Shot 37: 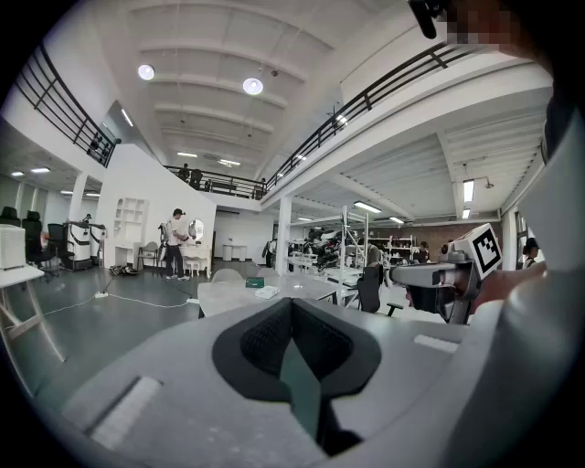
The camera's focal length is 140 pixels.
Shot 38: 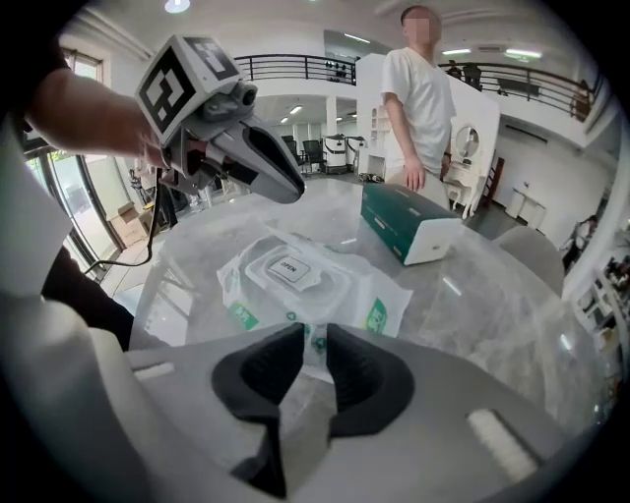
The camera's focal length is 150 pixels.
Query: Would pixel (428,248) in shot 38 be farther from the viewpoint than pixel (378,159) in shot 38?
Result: Nope.
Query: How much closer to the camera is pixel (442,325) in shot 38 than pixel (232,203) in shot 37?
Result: 17.4 ft.
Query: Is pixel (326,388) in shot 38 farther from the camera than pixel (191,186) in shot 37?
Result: Nope.
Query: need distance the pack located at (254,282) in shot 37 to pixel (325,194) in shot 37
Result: 12.1 ft.
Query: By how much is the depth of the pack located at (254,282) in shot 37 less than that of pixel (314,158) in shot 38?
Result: 9.0 ft.
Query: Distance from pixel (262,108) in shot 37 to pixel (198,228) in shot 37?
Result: 18.2 ft.
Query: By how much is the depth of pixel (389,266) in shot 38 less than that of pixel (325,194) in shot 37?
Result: 13.0 ft.
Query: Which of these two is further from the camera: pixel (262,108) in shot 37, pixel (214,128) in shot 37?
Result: Pixel (214,128) in shot 37.
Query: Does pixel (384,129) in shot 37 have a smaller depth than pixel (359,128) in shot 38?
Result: Yep.
